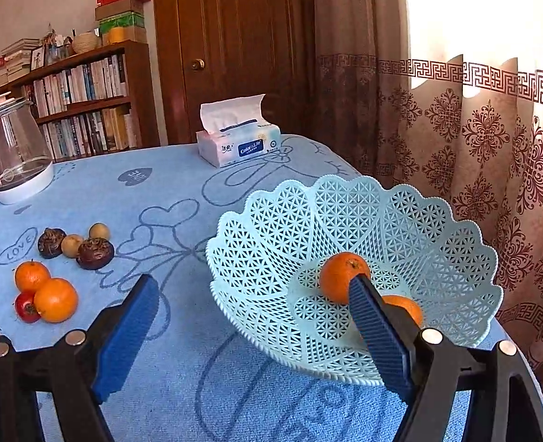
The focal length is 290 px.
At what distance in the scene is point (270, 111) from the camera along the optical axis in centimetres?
139.2

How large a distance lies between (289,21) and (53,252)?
1412mm

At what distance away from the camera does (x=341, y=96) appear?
0.996 meters

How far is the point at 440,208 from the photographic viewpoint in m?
0.233

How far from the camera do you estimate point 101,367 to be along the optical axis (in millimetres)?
61

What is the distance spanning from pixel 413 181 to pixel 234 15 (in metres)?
1.122

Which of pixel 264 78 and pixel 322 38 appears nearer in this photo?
pixel 322 38

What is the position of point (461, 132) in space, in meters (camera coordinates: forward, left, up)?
(0.501, -0.410, 0.178)

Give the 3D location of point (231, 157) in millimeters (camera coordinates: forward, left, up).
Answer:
(465, 65, 104)

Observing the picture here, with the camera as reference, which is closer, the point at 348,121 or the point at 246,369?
the point at 246,369

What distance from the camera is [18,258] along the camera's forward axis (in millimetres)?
255

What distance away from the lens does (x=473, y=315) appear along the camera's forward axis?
147mm

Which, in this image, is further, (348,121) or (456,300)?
(348,121)

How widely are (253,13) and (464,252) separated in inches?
55.95

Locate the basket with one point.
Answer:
(305, 267)

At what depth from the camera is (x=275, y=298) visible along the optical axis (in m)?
0.221

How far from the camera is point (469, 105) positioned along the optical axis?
0.458 metres

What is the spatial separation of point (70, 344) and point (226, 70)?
4.782 ft
